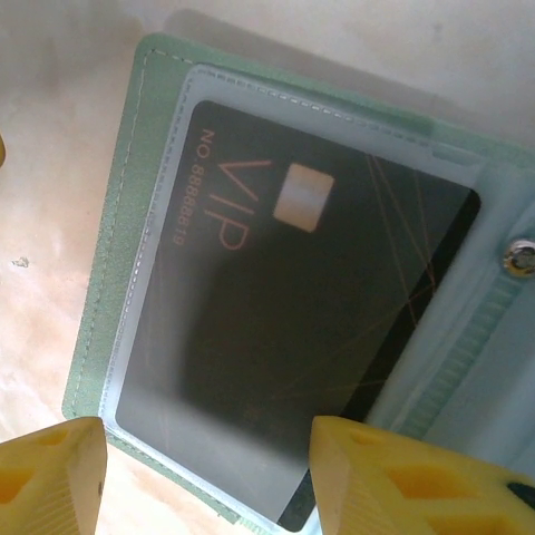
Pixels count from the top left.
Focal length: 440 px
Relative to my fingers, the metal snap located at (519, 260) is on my right.
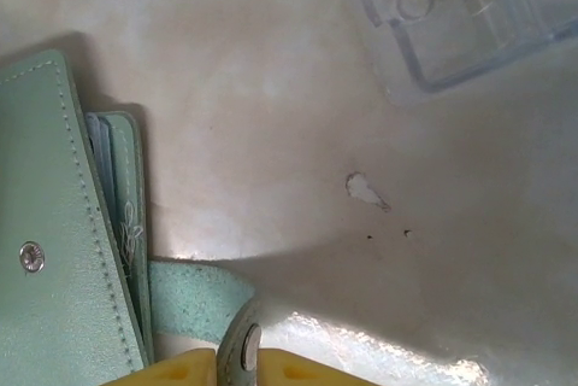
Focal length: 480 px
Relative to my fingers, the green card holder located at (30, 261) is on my left.
